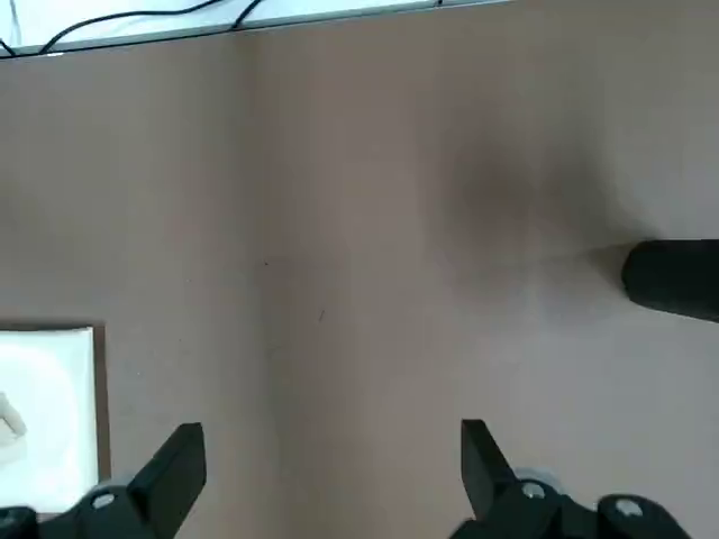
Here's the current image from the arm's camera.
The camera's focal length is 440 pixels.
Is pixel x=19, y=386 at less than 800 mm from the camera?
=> Yes
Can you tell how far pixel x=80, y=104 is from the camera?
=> The camera sees pixel x=80, y=104 at a depth of 558 mm.
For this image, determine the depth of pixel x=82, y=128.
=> The camera sees pixel x=82, y=128 at a depth of 560 mm.
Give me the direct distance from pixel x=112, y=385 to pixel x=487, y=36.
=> In the real scene, pixel x=112, y=385 and pixel x=487, y=36 are separated by 681 mm, point to point.
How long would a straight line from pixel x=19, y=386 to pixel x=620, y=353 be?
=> The 3D distance between pixel x=19, y=386 and pixel x=620, y=353 comes to 810 mm.
